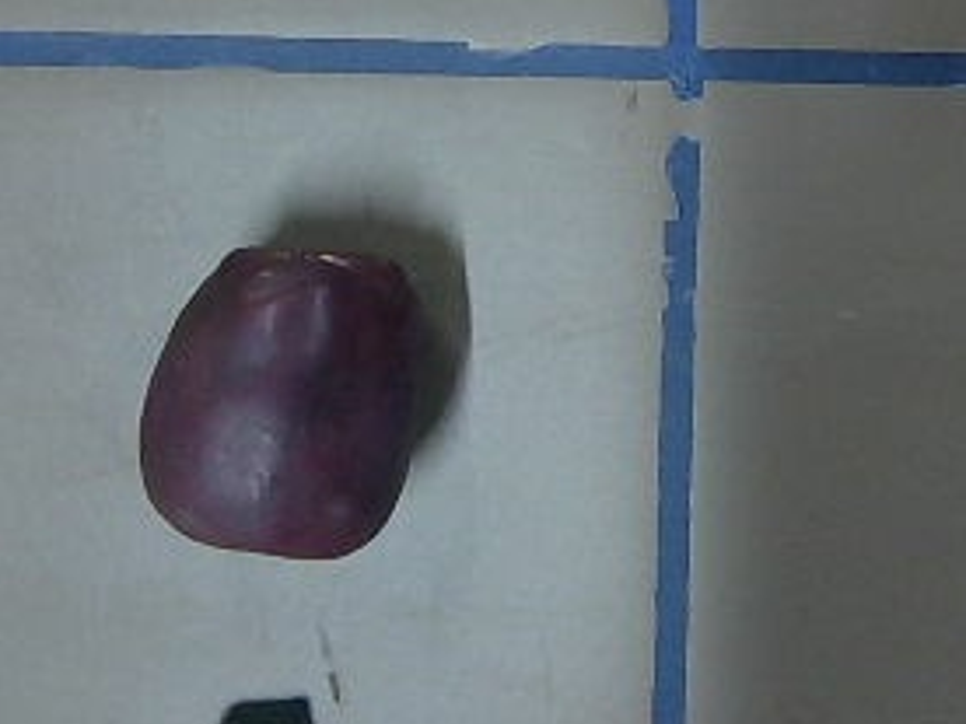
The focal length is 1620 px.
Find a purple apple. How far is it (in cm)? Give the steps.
Pixel: (285, 396)
Opposite edges: (268, 555), (292, 252)
Size in pixels = sqrt((292 - 268)**2 + (555 - 252)**2) = 304 px
Real size ~ 8.0 cm
Depth = focal length * real size / size in pixels = 1620 * 8.0 / 304 = 42.6 cm
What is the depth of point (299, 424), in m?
0.426
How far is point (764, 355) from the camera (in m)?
0.484
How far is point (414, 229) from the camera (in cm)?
48.0
